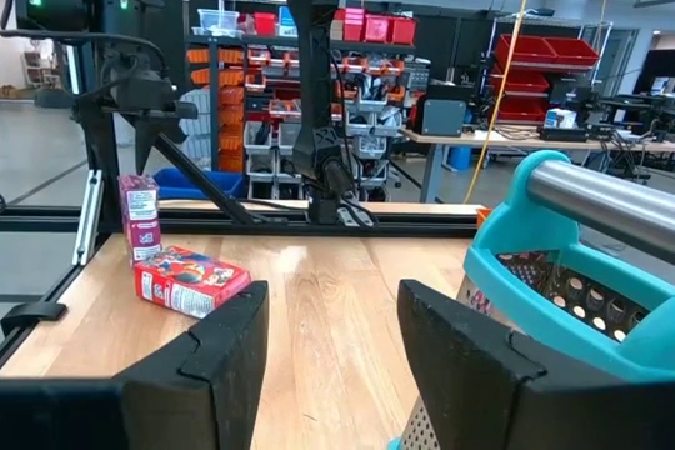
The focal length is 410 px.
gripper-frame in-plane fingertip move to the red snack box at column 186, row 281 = 13 cm left, 17 cm down
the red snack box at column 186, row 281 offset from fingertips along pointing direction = 32 cm
